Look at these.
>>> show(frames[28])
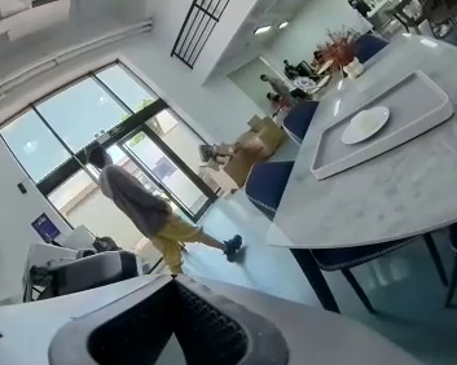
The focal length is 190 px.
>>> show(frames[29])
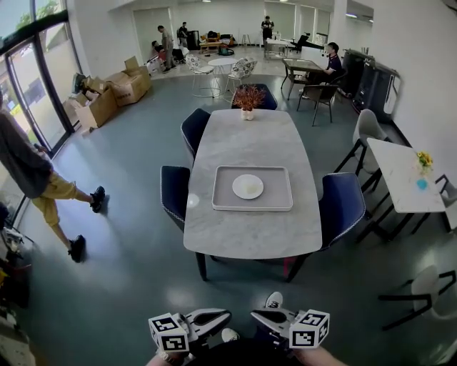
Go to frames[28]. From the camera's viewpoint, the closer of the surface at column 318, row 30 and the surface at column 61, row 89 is the surface at column 61, row 89.
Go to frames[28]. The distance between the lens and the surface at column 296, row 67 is 5.60m.
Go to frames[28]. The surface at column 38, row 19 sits 1.92m from the camera.
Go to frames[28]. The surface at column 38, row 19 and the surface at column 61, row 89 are 1.62m apart.
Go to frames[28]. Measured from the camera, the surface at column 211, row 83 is 5.18m away.
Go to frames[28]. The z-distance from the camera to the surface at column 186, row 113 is 4.54m.
